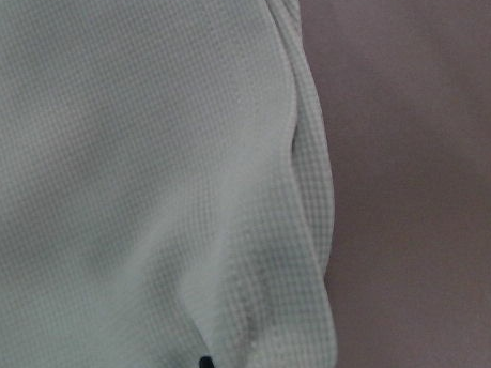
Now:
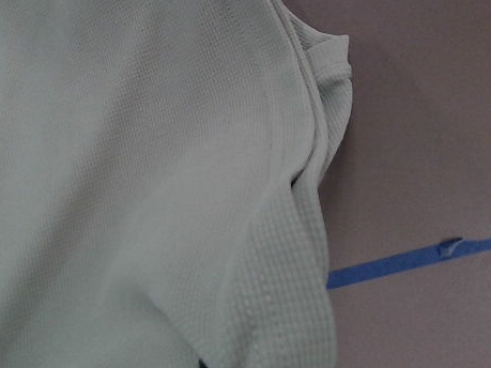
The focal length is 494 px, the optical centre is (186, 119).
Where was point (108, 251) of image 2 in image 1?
out of view
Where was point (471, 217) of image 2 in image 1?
out of view
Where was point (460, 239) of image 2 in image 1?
out of view
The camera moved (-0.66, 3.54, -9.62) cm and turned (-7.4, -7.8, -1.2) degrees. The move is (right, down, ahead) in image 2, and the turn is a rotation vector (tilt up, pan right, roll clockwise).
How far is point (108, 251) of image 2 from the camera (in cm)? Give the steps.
Same point in image 1: out of view, so can't triangulate
Estimated depth ≈ 29.9 cm
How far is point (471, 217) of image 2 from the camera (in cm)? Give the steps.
Same point in image 1: out of view, so can't triangulate
Estimated depth ≈ 26.4 cm
